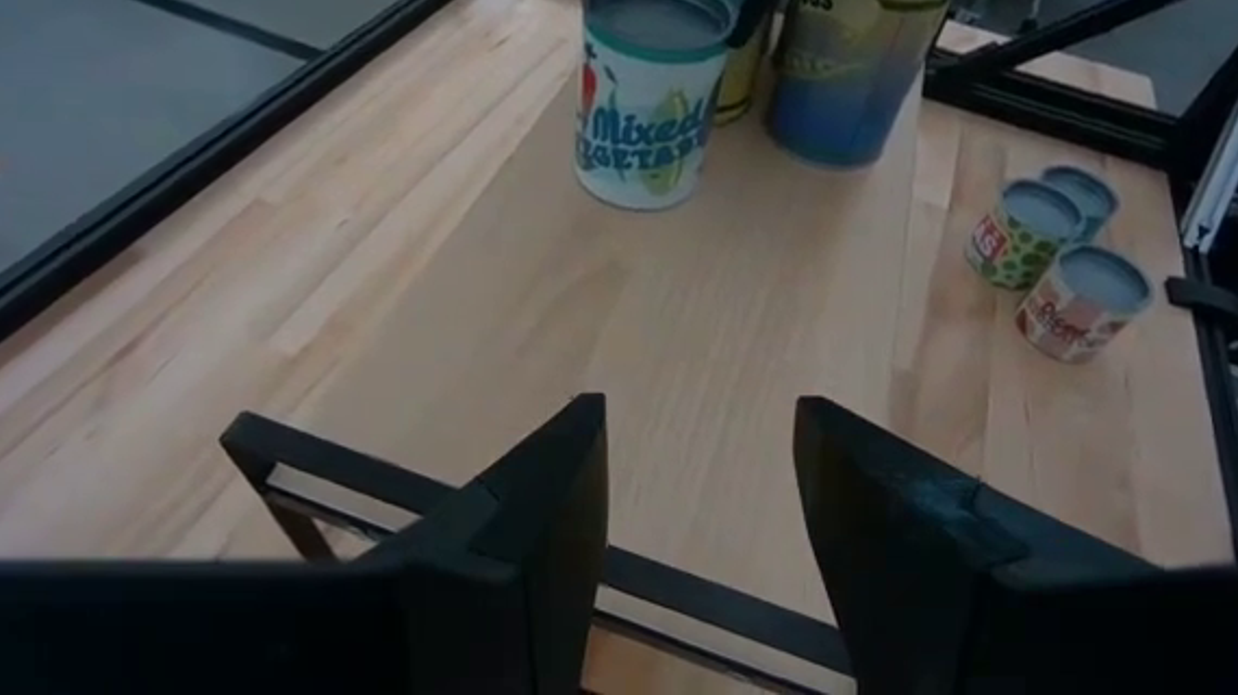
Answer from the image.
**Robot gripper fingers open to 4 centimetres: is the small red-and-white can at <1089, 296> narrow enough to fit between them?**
Nope.

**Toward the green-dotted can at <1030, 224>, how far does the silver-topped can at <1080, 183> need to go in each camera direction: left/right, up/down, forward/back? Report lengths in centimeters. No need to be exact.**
9 left, then 4 down, then 8 back

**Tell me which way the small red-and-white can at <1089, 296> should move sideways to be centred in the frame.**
left

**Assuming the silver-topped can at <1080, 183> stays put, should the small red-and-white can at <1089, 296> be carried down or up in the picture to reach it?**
up

